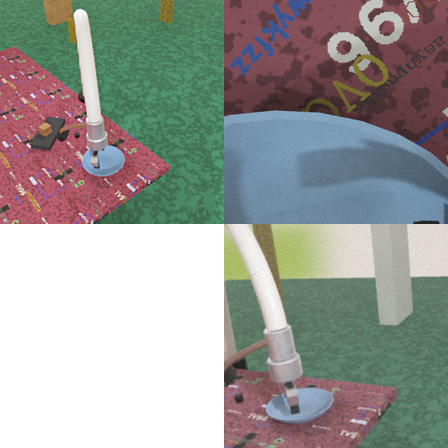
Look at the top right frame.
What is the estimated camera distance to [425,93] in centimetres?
13.2

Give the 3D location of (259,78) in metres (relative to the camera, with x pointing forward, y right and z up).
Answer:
(0.126, -0.028, 0.012)

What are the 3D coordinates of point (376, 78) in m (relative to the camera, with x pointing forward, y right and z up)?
(0.128, 0.015, 0.012)

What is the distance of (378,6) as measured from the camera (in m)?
0.114

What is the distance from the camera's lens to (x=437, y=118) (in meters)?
0.138

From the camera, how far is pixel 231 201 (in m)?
0.154

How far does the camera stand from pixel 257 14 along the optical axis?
0.113 metres

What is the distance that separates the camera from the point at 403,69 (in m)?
0.126

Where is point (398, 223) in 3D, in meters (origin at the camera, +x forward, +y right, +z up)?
(0.161, 0.029, -0.052)

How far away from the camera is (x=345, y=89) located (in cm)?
13.0

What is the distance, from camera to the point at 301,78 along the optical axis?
0.127m

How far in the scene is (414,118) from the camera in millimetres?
138
